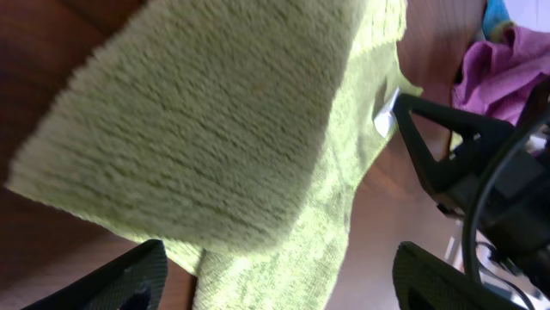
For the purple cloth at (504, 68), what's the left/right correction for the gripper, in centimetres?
Around 30 centimetres to the right.
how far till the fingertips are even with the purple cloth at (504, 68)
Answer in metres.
I'd say 0.31 metres.
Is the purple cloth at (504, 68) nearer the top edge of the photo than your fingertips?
Yes.
